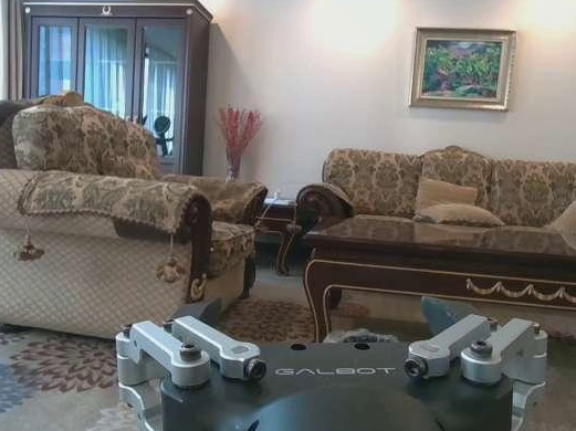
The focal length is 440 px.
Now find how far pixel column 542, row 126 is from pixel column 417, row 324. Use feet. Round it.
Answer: Somewhere around 7 ft.
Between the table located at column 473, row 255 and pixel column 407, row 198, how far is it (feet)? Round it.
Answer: It's about 6 ft.
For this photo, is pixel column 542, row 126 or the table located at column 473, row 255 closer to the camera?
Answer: Going with the table located at column 473, row 255.
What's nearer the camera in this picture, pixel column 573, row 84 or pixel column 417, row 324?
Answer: Looks like pixel column 417, row 324.
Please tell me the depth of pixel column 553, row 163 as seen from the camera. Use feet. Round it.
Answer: It's roughly 11 ft from the lens.
